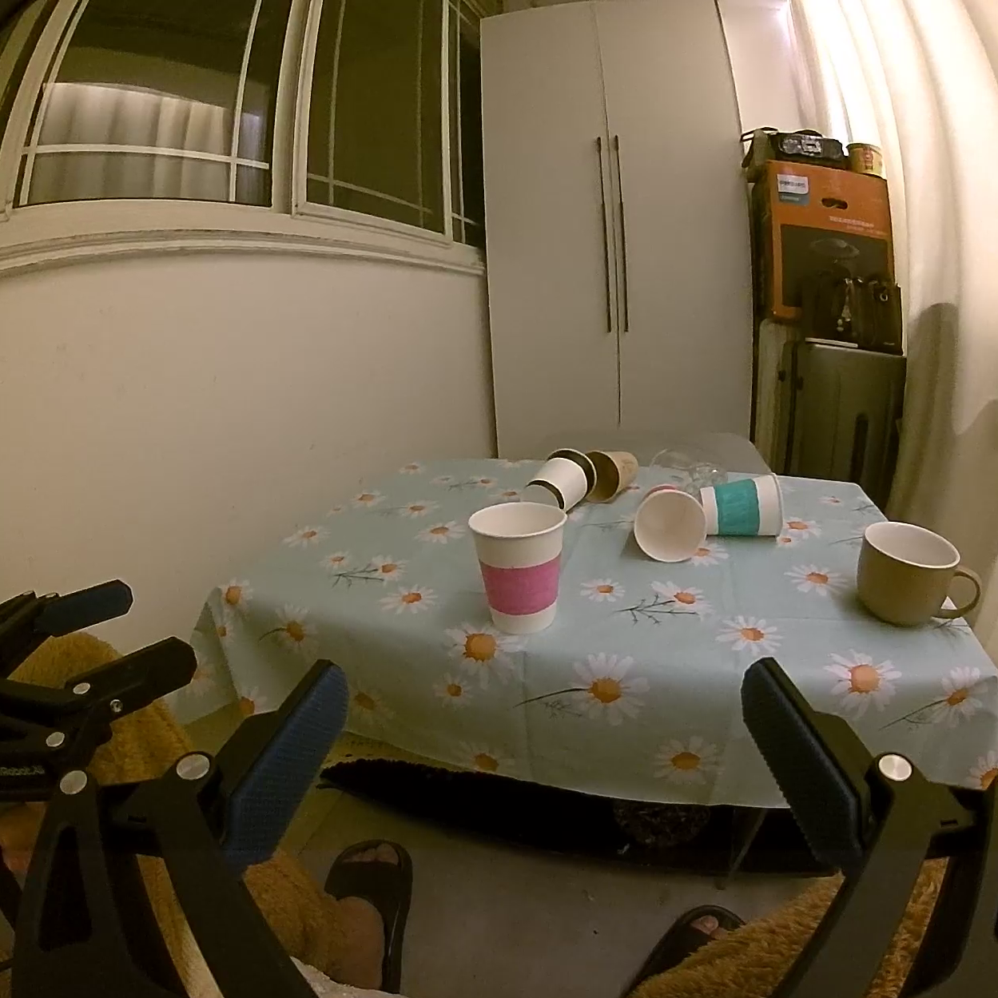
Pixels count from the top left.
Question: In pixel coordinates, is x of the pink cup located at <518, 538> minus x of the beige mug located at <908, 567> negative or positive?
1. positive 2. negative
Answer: 2

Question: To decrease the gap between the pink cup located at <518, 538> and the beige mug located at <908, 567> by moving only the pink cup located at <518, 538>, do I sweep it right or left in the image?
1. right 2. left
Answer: 1

